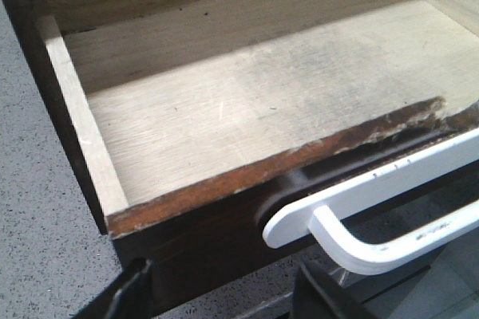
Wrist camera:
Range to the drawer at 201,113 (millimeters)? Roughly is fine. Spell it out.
two hundred sixty-four millimetres
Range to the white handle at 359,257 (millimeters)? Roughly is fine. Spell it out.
one hundred forty-seven millimetres
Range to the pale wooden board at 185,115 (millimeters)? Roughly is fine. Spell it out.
two hundred sixty-three millimetres
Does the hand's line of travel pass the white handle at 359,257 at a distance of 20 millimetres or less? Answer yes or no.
no
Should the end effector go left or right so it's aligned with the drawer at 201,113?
left
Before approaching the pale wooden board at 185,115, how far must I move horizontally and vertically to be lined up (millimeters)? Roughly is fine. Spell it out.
left: twenty-three millimetres, up: seventeen millimetres
